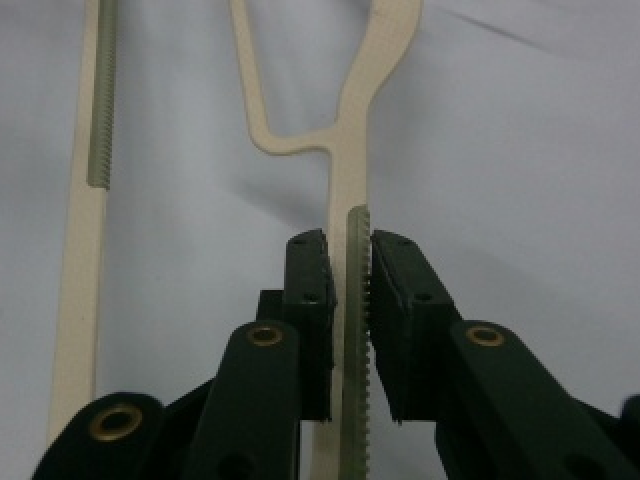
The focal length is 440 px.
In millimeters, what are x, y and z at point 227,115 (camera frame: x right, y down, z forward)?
(-37, -49, 170)

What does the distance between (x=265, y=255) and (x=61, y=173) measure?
86 millimetres

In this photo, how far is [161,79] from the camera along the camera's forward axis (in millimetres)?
177

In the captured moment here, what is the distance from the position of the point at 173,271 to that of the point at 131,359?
0.031 metres

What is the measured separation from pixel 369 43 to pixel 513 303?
0.092 metres

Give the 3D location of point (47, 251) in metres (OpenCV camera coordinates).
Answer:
(-0.095, 0.004, 0.148)

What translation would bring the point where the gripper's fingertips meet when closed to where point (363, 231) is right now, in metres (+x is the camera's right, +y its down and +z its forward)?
(0.003, -0.008, -0.017)

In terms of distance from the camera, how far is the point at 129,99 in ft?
0.567

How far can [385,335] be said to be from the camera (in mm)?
82

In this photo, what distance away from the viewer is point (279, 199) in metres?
0.156

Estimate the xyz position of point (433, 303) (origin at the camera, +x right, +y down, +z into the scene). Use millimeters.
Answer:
(19, 10, 72)

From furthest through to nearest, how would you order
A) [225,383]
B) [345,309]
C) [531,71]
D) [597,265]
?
[531,71] → [597,265] → [345,309] → [225,383]

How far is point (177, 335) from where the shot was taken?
137 millimetres

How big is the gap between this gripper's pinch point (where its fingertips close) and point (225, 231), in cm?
5.5

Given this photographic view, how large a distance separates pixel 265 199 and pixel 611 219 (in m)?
0.120

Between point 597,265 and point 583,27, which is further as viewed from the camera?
point 583,27

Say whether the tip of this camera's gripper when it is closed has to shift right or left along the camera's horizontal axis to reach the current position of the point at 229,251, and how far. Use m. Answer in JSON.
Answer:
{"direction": "left", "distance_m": 0.037}

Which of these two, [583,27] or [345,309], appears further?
[583,27]

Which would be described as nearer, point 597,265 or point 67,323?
point 67,323

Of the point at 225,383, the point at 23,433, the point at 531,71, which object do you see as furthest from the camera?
the point at 531,71

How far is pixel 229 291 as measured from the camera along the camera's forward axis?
142mm

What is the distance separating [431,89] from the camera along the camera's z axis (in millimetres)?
174

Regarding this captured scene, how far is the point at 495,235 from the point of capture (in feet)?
0.491

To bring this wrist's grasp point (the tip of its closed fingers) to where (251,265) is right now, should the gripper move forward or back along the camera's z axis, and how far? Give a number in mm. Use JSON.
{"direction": "forward", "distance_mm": 33}

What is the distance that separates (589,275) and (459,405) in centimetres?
10.4

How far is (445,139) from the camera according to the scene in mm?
165

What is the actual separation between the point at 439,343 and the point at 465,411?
0.012 m
